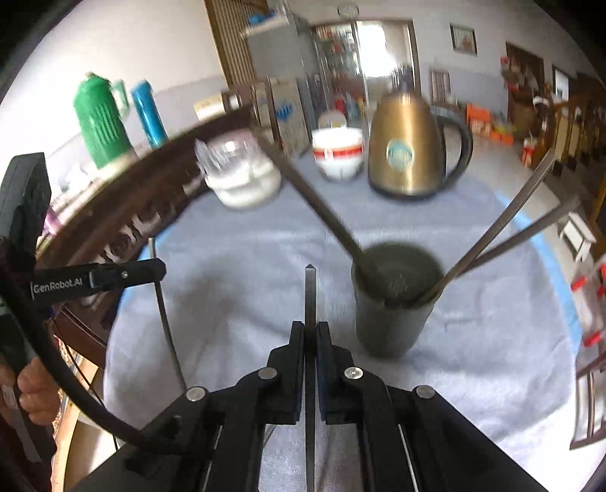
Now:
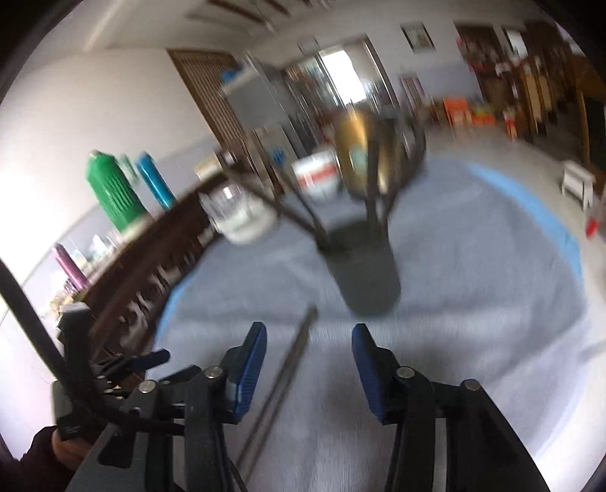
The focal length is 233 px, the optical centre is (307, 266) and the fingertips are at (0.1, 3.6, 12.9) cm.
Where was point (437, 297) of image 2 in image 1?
[454, 349]
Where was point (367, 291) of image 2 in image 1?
[390, 338]
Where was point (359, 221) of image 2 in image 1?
[399, 245]
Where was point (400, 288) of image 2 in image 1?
[419, 333]
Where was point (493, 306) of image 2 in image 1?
[501, 373]
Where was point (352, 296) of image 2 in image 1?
[366, 333]
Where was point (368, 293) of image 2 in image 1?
[390, 340]
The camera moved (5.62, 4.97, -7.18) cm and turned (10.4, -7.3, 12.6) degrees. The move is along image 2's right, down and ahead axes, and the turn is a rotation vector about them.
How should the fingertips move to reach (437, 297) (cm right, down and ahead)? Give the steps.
Match in image 1: (454, 349)
Lens distortion: too large to triangulate
Depth ≈ 24.4 cm
Right of the camera ≈ 15.5 cm
Down from the camera ≈ 3.7 cm
Offset = (right, down, depth) - fingertips = (15.5, 3.7, 24.4) - (0.1, 3.6, 12.9) = (15.4, 0.1, 11.5) cm
Between the fingers? no
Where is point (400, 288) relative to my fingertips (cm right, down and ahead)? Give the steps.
Match in image 1: (419, 333)
Lens distortion: too large to triangulate
Depth ≈ 26.3 cm
Right of the camera ≈ 11.2 cm
Down from the camera ≈ 2.6 cm
Offset = (right, down, depth) - fingertips = (11.2, 2.6, 26.3) - (0.1, 3.6, 12.9) = (11.1, -1.0, 13.4) cm
Between the fingers? no
